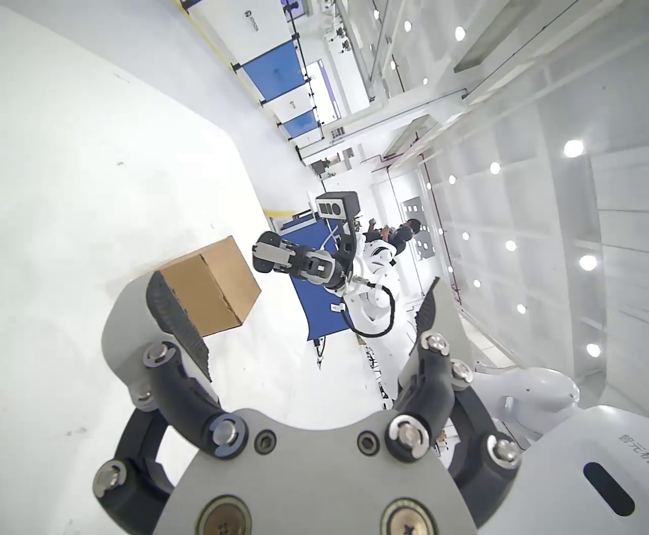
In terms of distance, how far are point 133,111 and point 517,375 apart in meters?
0.799

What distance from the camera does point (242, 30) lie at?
2984mm

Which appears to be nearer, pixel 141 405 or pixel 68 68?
pixel 141 405

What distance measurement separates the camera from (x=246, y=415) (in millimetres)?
62

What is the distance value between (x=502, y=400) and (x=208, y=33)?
4392 mm

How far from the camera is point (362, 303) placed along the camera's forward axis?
15.33 inches

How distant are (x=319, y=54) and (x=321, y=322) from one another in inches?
237.05

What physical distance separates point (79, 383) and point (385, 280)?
0.385 metres

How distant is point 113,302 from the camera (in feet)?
0.678

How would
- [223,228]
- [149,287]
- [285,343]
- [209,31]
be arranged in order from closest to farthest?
[149,287] → [223,228] → [285,343] → [209,31]

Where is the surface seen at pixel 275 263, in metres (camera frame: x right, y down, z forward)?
(-0.056, -0.015, 0.335)

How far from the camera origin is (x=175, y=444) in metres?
0.218

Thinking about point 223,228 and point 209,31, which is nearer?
point 223,228

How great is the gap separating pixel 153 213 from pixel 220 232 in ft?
0.463

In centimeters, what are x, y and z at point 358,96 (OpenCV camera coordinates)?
(95.2, -403.7, 535.3)

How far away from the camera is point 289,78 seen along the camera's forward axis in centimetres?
399.9

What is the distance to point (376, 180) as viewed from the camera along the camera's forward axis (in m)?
6.280

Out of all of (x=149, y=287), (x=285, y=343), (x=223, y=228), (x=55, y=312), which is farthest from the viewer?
(x=285, y=343)

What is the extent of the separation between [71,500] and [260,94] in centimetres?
522.5

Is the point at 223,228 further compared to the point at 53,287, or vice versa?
the point at 223,228

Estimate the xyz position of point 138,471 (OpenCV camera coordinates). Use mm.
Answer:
(-48, 53, 60)

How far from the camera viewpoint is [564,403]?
0.394 metres

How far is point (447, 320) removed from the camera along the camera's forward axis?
9.4 cm
